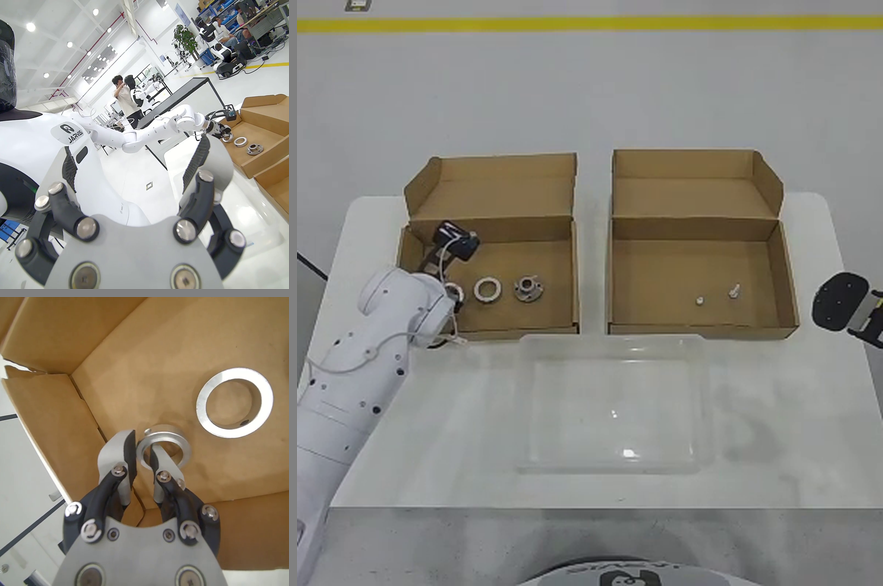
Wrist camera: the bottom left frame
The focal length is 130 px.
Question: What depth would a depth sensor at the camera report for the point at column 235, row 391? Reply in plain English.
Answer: It's about 103mm away.

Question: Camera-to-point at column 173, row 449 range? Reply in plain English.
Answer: Close to 133mm.

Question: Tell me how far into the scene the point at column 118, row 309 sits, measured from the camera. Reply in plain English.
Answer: 106mm.

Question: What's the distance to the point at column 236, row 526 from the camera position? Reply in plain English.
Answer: Close to 107mm.

